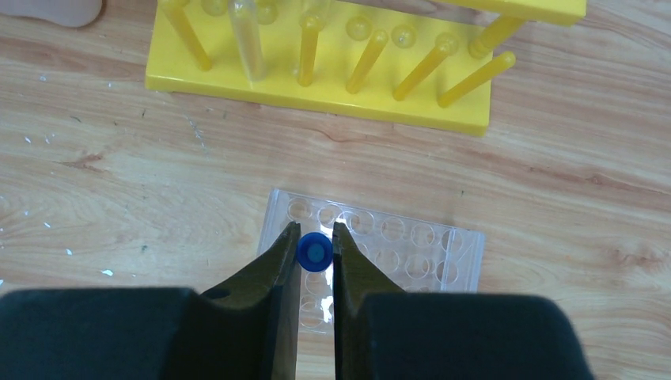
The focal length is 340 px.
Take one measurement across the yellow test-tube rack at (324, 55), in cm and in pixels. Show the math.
Real size: about 20.6 cm
Edges: (149, 52), (499, 73)
Apparent size = sqrt((499 - 149)^2 + (73 - 52)^2) = 351 px
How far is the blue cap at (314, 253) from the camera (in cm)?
12.2
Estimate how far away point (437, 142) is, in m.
0.245
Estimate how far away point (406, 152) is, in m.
0.241
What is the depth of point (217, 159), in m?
0.224
